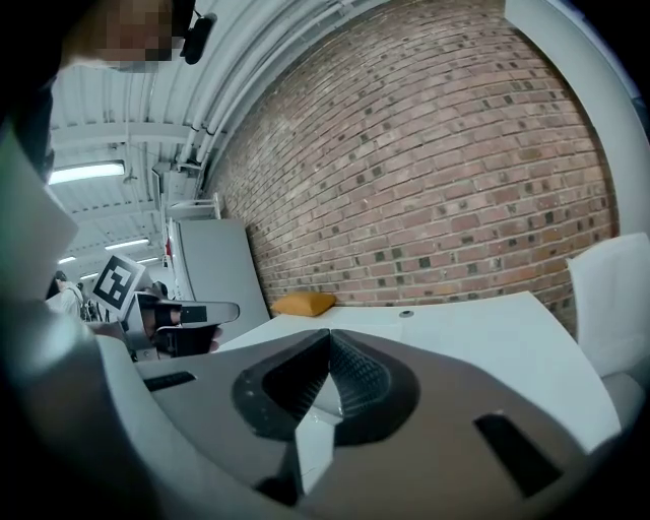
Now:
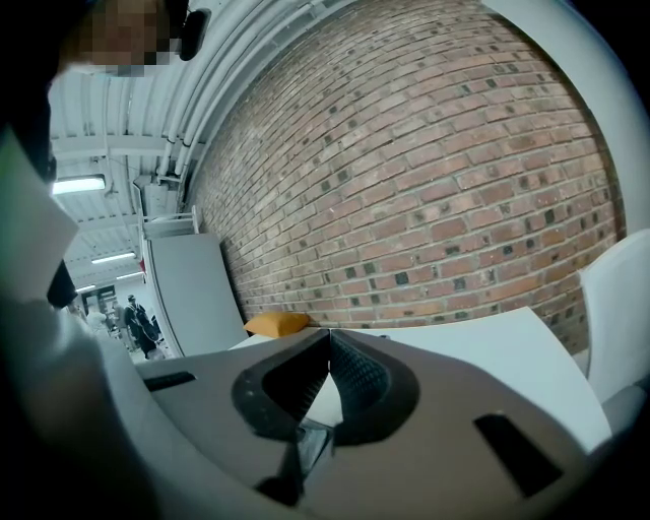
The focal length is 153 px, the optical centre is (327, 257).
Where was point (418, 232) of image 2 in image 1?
[441, 223]
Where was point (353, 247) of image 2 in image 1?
[384, 234]
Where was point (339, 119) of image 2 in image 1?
[374, 120]
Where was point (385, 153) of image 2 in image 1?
[415, 155]
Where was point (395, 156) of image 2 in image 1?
[424, 159]
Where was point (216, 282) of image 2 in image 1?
[242, 265]
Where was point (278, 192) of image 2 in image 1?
[312, 182]
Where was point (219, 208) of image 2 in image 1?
[245, 195]
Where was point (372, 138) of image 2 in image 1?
[404, 141]
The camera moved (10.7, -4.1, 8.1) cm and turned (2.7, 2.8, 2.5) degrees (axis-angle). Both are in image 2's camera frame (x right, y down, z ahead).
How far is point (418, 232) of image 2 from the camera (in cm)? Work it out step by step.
Same point in image 1: (441, 223)
Lens distortion: too large to triangulate
Depth ≈ 42.5 cm
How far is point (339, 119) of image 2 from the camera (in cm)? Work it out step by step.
Same point in image 1: (374, 120)
Lens distortion: too large to triangulate
Depth ≈ 47.5 cm
